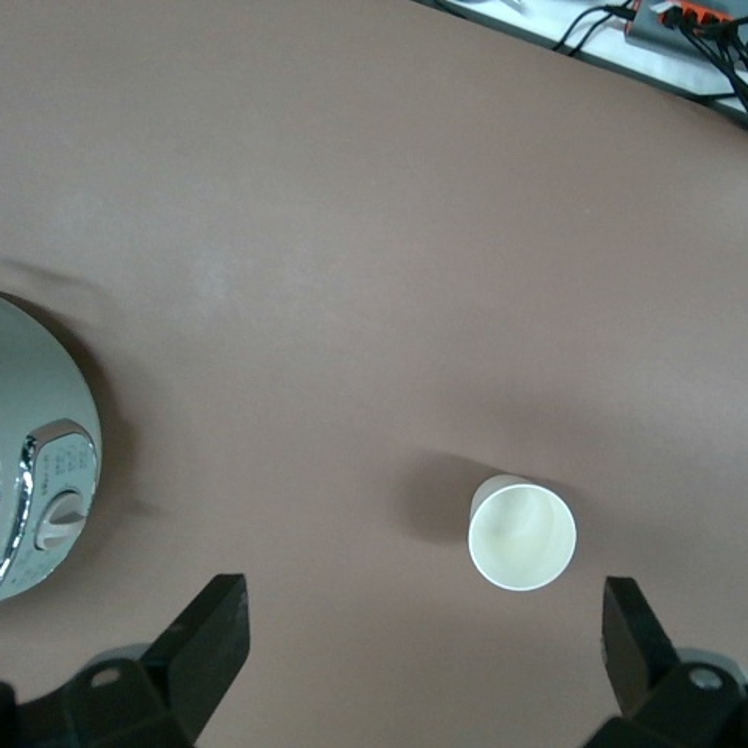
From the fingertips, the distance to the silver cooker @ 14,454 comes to 13 in.
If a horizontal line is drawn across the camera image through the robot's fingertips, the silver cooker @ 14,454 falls above it.
